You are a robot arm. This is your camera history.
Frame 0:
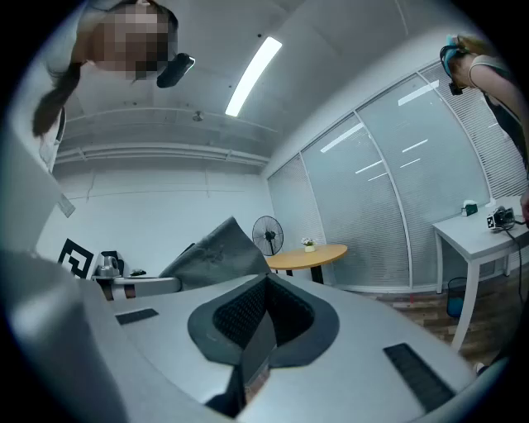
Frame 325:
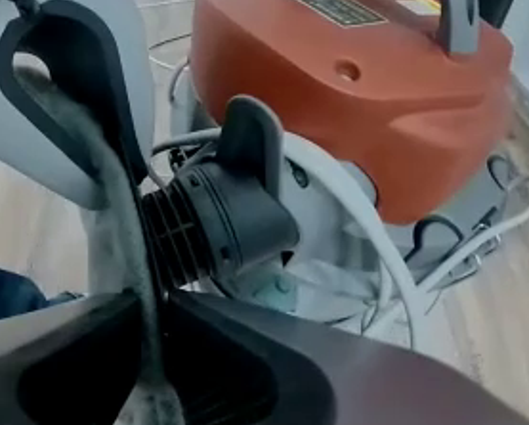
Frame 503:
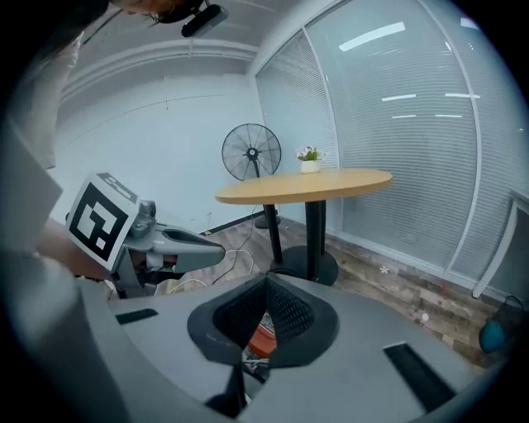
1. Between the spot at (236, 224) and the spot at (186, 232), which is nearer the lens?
The spot at (186, 232).
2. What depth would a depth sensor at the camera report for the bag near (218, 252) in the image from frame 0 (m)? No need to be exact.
0.2 m.
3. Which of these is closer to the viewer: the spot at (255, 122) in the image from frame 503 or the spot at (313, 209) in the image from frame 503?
The spot at (313, 209) in the image from frame 503.
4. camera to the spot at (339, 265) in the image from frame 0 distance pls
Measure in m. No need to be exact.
1.6 m.
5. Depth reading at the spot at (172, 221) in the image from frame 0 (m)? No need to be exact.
1.9 m.
